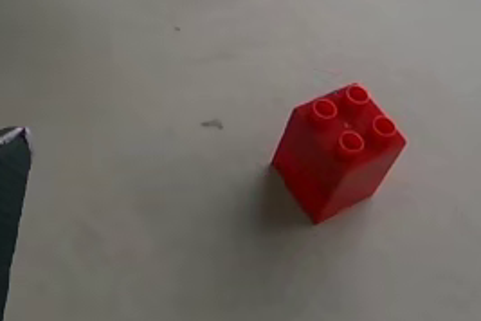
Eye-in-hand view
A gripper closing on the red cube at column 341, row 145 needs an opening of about 4.4 cm.
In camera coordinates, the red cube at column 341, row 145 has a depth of 22.9 cm.
